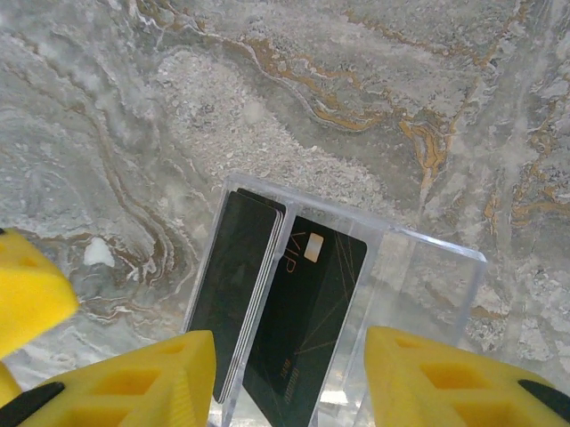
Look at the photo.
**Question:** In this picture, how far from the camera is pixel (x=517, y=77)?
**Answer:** 16.5 cm

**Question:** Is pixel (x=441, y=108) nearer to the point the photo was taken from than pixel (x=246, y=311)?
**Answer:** No

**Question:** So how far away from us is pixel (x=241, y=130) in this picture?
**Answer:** 19.3 cm

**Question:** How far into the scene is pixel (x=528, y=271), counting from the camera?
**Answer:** 16.4 cm

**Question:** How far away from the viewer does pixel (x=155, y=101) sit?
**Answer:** 20.4 cm

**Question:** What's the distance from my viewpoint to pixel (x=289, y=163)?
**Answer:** 18.8 cm

